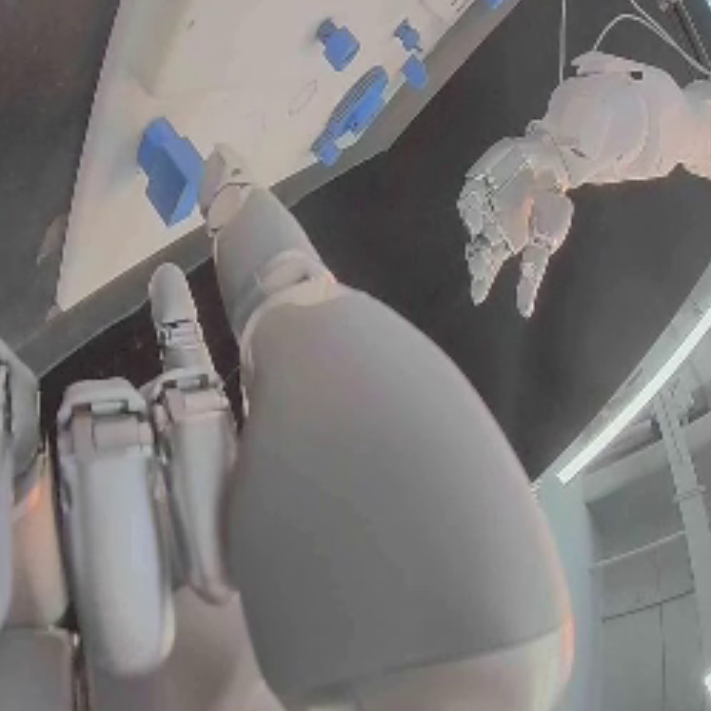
Depth estimate for pixel (269,4), please. (in m) Roughly is fine. Digits only.
0.09

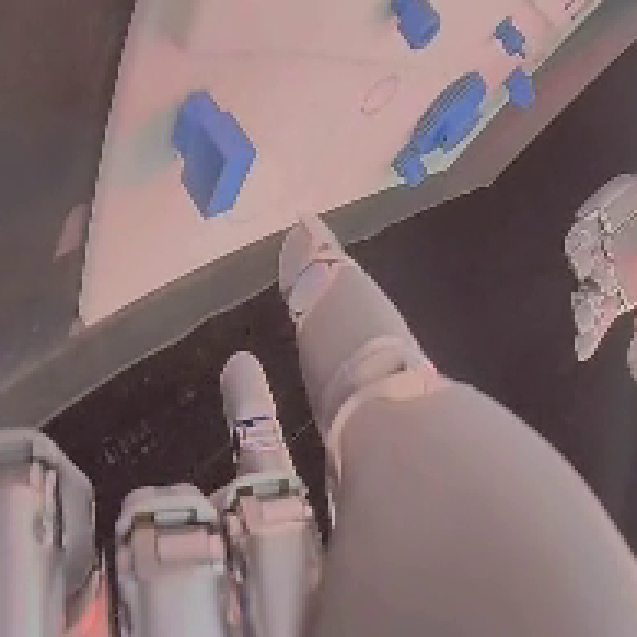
Depth estimate for pixel (444,129), please. (in m) Roughly is fine. Digits only.
0.29

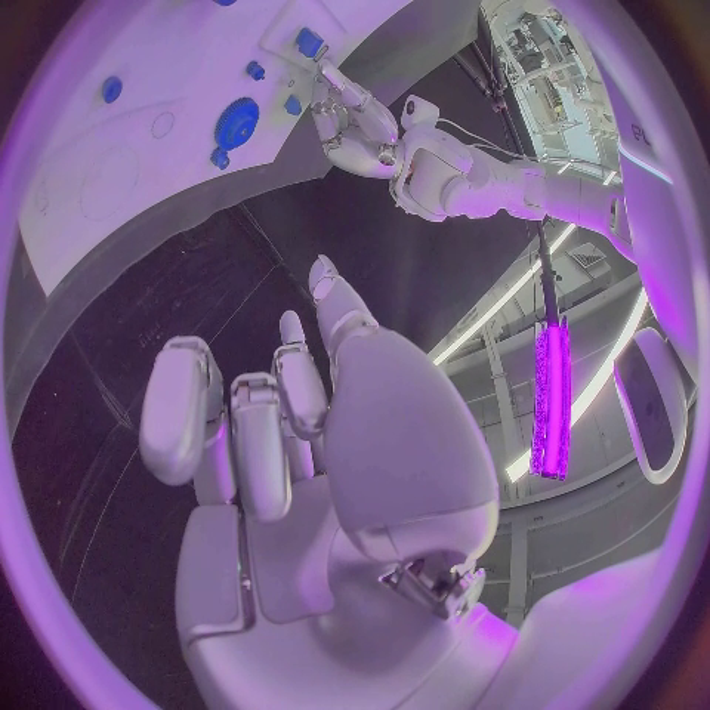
Depth estimate for pixel (474,366), please. (in m) Roughly is fine. Digits only.
2.74

